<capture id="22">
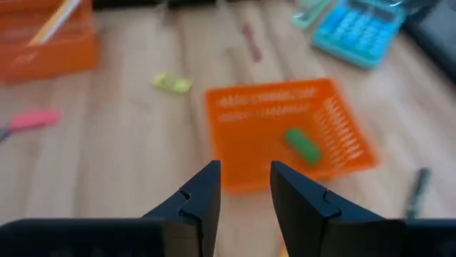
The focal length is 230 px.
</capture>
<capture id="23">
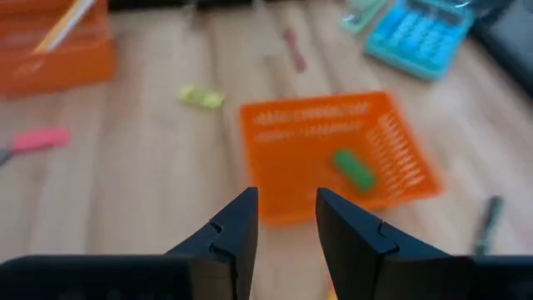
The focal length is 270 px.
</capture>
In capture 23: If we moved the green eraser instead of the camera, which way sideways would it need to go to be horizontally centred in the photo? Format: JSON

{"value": "left"}

